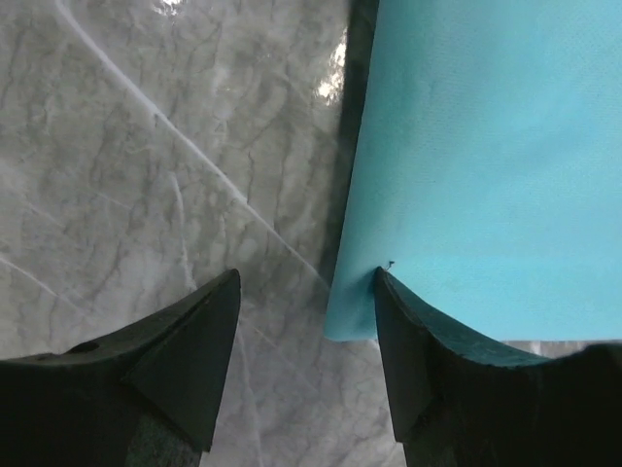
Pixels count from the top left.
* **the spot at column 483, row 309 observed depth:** 0.167 metres
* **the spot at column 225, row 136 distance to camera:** 0.137 metres
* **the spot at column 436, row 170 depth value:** 0.144 metres
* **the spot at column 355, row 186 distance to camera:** 0.142 metres
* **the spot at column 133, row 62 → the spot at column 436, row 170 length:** 0.112 metres
